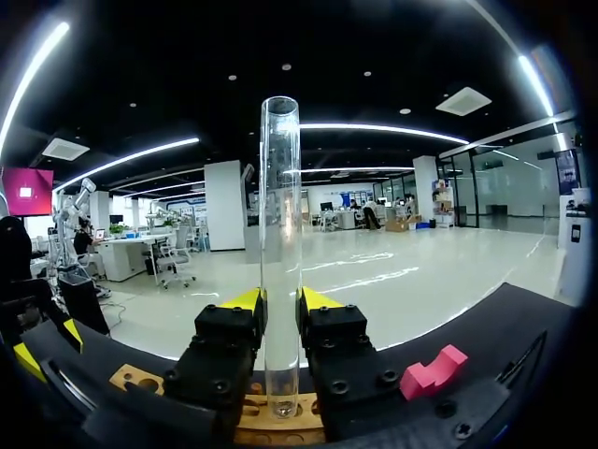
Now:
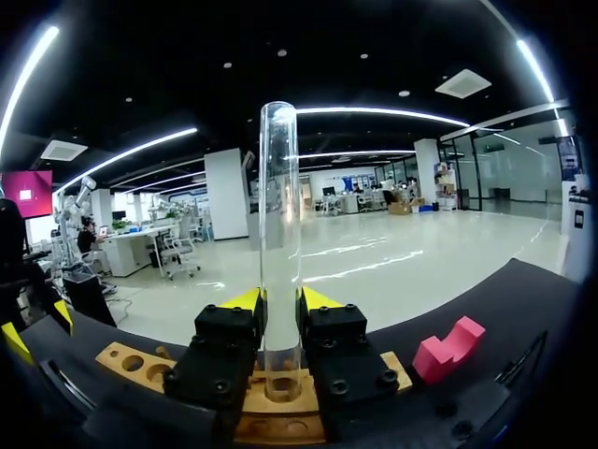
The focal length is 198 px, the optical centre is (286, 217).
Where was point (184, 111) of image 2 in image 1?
[187, 120]
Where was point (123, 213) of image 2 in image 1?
[121, 217]
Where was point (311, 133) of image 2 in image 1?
[311, 148]
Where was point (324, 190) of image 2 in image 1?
[322, 205]
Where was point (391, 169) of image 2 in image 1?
[389, 186]
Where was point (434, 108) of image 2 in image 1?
[434, 126]
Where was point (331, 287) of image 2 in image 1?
hidden
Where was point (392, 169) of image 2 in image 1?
[391, 186]
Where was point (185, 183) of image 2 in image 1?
[184, 192]
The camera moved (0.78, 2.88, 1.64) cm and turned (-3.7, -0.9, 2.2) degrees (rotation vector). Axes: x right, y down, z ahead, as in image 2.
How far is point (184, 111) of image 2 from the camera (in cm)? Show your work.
Match in image 1: (187, 120)
Lens distortion: too large to triangulate
Depth by eye ≈ 277.7 cm
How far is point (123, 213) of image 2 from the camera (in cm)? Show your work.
Match in image 1: (121, 217)
Lens distortion: too large to triangulate
Depth by eye ≈ 483.5 cm
